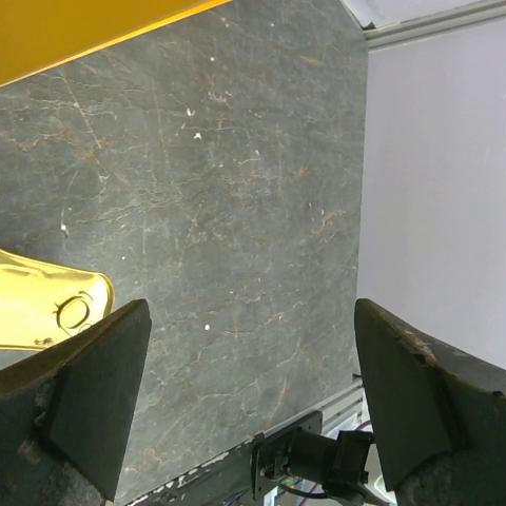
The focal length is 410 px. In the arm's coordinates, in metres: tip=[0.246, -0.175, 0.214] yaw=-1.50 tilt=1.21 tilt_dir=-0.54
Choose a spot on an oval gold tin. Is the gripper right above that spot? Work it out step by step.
Oval gold tin: at (10, 300)
Going straight down, the gripper lands at: (24, 286)
Error right in the image: about -0.009 m
Error up in the image: about -0.007 m
Image right, in the arm's axes = (cos(yaw), sin(yaw)) = (cos(-1.50), sin(-1.50)) = (0.071, -0.997)
Image up, in the arm's axes = (-sin(yaw), cos(yaw)) = (0.997, 0.071)
Move = error right * image right + error up * image up = -0.009 * (0.071, -0.997) + (-0.007) * (0.997, 0.071) = (-0.008, 0.008) m
Target = tip + move = (0.246, -0.175) + (-0.008, 0.008) = (0.238, -0.167) m
Distance to move = sqrt((-0.008)^2 + 0.008^2) = 0.011 m
Lined up (within 0.02 m)? 0.011 < 0.02, so yes
